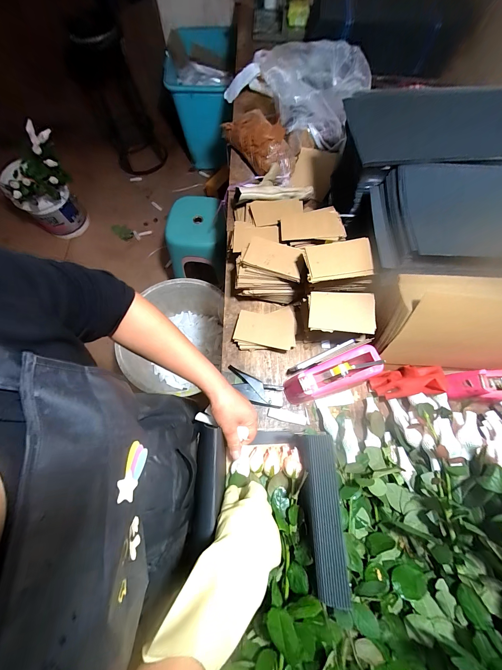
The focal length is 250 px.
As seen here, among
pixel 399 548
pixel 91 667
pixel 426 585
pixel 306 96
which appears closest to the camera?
pixel 91 667

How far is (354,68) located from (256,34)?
917mm

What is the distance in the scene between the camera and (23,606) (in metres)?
0.150

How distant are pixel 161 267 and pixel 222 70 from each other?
1.323 meters

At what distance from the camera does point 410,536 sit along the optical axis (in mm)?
480

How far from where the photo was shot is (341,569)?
33.7 cm

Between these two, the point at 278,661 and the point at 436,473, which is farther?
the point at 436,473

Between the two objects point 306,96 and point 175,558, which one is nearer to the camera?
point 175,558

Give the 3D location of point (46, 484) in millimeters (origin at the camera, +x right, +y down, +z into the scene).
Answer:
(-137, 100, 169)

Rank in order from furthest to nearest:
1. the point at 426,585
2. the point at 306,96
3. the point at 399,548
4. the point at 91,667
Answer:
the point at 306,96, the point at 399,548, the point at 426,585, the point at 91,667

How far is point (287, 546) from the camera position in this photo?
405mm

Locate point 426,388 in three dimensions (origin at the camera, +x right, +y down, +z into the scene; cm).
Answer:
(38.9, 11.9, 55.9)

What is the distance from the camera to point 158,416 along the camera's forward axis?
410mm

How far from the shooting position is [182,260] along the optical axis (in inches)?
48.13

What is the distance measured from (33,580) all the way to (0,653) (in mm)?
30

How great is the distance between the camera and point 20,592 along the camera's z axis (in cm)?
15.0

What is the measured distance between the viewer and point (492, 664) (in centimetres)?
34.1

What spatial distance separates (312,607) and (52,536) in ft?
1.134

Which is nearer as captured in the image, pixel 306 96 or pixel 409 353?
pixel 409 353

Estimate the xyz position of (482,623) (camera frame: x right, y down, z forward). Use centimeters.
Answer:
(34.5, 43.0, 37.5)

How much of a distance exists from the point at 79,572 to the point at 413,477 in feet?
1.804

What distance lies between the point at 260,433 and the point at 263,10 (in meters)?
2.074

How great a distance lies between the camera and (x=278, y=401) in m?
0.585
